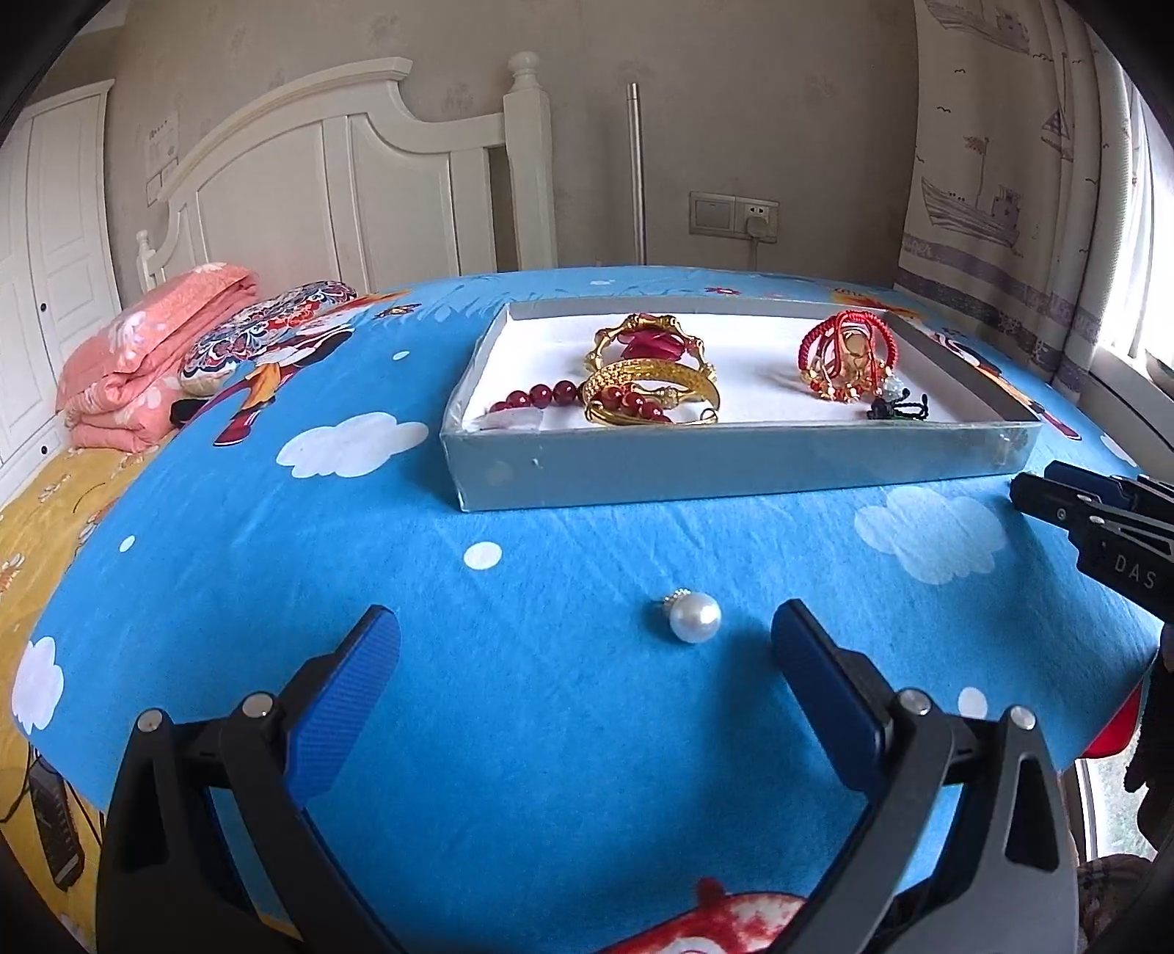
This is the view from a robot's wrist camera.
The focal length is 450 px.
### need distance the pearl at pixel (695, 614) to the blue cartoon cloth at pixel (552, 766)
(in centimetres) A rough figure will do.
around 5 centimeters

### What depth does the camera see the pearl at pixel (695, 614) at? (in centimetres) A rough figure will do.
around 11 centimeters

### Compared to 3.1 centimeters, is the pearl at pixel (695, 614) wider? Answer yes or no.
no

